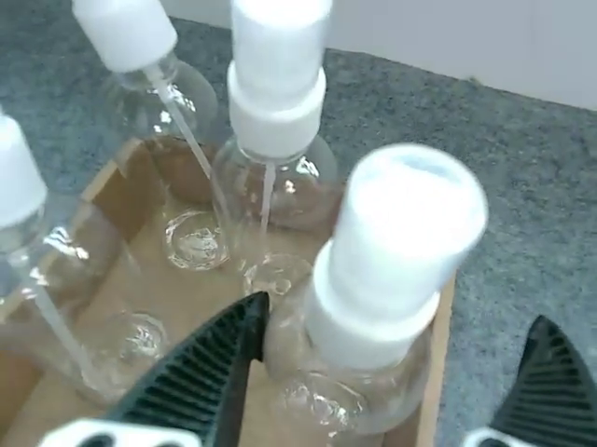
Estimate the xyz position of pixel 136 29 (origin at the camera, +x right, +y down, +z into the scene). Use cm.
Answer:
(-4.6, -5.2, 11.3)

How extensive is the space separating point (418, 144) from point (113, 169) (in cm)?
17.0

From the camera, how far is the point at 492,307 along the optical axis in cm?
20.0

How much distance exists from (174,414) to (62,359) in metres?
0.062

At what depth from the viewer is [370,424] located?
0.094 meters

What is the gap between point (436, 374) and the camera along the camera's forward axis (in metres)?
0.141

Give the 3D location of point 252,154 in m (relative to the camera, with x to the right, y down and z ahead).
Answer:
(-0.015, -0.018, 0.108)

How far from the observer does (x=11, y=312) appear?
10.3 centimetres

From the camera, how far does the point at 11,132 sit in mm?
82

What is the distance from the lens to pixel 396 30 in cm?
28.0

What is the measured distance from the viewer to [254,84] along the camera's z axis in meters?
0.085

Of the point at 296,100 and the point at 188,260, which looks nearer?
the point at 296,100

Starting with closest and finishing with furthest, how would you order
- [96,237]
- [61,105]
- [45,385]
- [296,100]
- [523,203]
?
1. [296,100]
2. [96,237]
3. [45,385]
4. [523,203]
5. [61,105]

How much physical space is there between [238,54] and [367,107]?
7.92 inches

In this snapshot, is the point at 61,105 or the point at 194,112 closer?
the point at 194,112

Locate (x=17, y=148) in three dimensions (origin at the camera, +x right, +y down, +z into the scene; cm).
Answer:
(-5.7, -1.5, 8.3)

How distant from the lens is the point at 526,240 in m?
0.221

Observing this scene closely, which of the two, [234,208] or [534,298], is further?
[534,298]

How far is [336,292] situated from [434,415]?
0.088 m

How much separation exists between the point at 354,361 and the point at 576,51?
0.268 m

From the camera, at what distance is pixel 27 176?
0.086m

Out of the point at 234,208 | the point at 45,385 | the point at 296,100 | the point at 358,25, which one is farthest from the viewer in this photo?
the point at 358,25

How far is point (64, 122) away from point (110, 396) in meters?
0.172
